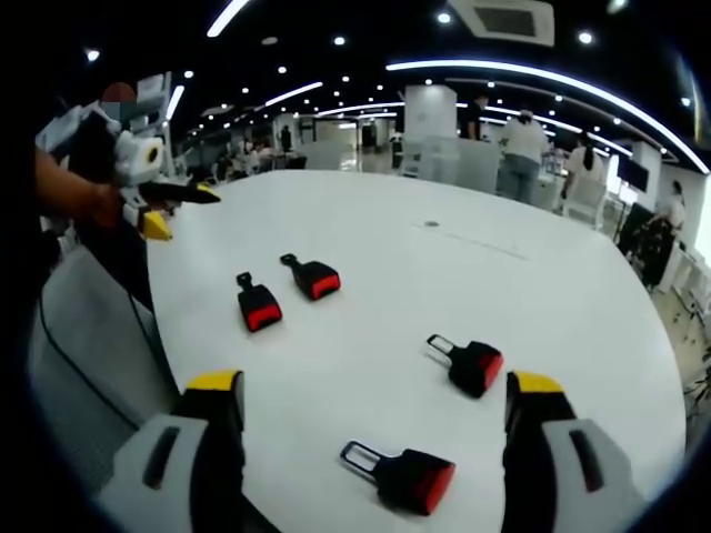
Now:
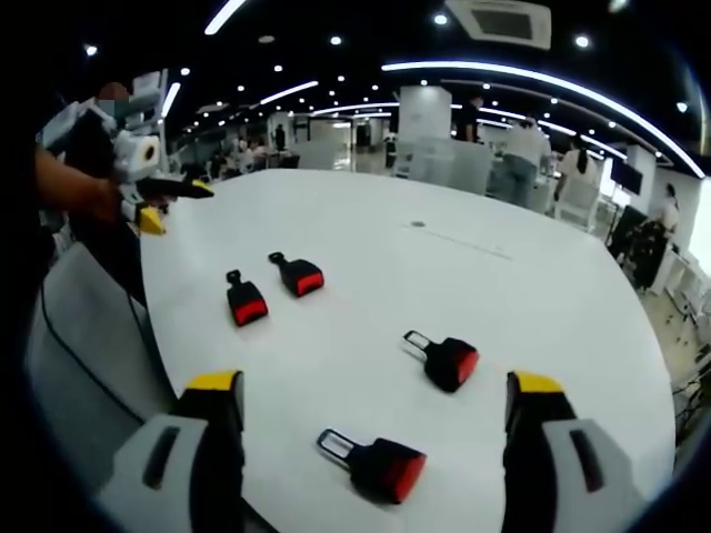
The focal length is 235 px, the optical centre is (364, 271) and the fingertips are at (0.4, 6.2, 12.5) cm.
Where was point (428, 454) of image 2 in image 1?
[456, 463]
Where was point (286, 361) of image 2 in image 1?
[302, 368]
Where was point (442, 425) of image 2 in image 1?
[468, 432]
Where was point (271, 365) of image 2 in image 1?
[286, 372]
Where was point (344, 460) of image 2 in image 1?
[371, 473]
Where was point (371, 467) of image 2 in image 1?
[399, 479]
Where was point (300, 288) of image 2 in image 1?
[315, 291]
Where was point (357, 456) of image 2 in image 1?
[384, 469]
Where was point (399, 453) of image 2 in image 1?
[429, 464]
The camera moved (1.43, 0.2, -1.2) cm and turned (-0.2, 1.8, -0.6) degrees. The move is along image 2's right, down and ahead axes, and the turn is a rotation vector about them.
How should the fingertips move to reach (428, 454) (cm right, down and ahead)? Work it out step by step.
Same point in image 1: (456, 463)
Lens distortion: too large to triangulate
Estimated depth ≈ 15.4 cm
Right of the camera ≈ 5.6 cm
Down from the camera ≈ 16.1 cm
From the fingertips = (right, down, depth) − fingertips = (5.6, 16.1, 15.4) − (0.4, 6.2, 12.5) = (5.2, 9.9, 2.9) cm
Between the fingers? no
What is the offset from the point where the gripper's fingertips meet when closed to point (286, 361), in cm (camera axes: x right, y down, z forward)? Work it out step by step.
Same point in image 1: (302, 368)
Lens distortion: small
Corrected for the turn = (302, 368) rotated by (0.2, -1.8, 0.6) degrees = (293, 367)
Shift in x = 293 − 286 = 7 px, too small to triangulate
Estimated depth ≈ 24.2 cm
Right of the camera ≈ -8.9 cm
Down from the camera ≈ 10.2 cm
From the fingertips = (right, down, depth) − fingertips = (-8.9, 10.2, 24.2) − (0.4, 6.2, 12.5) = (-9.3, 4.0, 11.7) cm
Between the fingers? no
